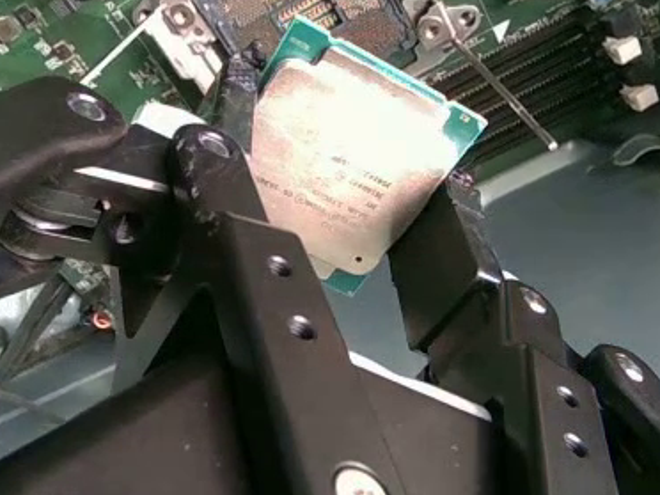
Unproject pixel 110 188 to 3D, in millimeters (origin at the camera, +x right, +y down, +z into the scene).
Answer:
(-35, -9, 109)

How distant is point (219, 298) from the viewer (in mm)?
87

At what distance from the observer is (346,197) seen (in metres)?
0.145

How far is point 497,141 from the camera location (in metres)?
0.266

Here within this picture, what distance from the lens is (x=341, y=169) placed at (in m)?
0.142

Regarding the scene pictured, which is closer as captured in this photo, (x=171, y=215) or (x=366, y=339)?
(x=171, y=215)

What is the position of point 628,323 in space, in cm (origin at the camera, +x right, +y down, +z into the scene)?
(8.5, 2.1, 20.7)

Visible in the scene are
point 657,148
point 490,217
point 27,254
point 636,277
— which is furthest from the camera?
point 490,217

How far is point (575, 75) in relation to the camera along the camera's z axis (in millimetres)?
251

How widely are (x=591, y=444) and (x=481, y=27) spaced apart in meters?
0.182

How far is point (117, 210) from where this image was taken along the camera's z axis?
11.1cm

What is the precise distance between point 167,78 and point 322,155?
0.124 metres

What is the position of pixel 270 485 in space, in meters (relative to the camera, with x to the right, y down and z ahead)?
(-0.006, 0.022, 0.067)

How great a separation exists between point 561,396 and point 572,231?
15.7 cm

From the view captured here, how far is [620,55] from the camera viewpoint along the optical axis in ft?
0.759

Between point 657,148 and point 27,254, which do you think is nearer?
point 27,254

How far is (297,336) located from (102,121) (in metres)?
0.047

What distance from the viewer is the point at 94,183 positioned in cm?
10.5

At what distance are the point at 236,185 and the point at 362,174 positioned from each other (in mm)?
41

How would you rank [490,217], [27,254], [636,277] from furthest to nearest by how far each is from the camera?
1. [490,217]
2. [636,277]
3. [27,254]

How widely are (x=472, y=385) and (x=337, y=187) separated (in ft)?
0.171

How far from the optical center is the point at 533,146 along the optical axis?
27.0 centimetres

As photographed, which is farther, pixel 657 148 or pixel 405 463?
pixel 657 148
